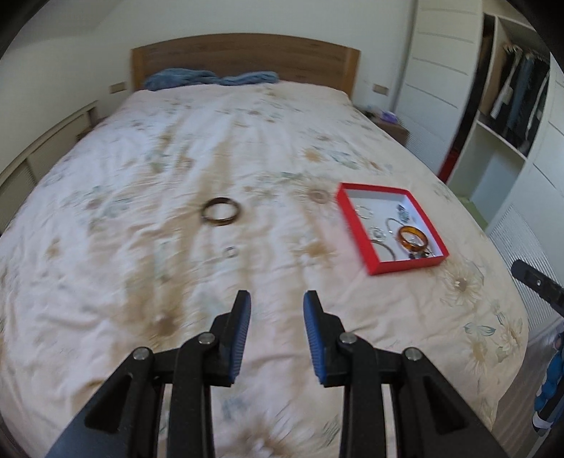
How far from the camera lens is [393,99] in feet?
5.630

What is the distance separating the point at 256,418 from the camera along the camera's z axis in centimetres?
17.7

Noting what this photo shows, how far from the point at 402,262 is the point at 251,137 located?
1.909 ft

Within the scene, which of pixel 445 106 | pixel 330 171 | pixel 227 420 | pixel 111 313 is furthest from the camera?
pixel 445 106

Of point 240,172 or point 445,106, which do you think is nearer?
point 240,172

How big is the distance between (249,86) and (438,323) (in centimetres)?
144.9

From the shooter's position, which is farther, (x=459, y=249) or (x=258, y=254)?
(x=459, y=249)

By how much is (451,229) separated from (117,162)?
3.281ft

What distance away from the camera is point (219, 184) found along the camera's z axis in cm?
46.5

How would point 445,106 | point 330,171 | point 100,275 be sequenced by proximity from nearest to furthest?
point 100,275, point 330,171, point 445,106

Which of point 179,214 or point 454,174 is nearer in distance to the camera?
point 179,214

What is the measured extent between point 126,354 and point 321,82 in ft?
6.581

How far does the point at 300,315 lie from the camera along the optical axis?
0.938 feet

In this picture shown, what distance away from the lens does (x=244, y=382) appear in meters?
0.211

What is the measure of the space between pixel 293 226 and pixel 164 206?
0.256 m

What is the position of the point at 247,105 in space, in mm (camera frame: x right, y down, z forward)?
(-168, -609, 962)

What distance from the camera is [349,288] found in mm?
327

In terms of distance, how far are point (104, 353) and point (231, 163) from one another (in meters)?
0.498

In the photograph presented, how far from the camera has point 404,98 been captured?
1.585m

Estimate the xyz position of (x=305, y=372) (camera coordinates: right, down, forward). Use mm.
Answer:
(28, 171, 223)

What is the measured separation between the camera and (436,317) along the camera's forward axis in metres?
0.293

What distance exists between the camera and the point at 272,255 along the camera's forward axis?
0.357m

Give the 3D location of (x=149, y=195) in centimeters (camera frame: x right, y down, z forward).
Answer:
(-29.0, -7.6, 41.9)
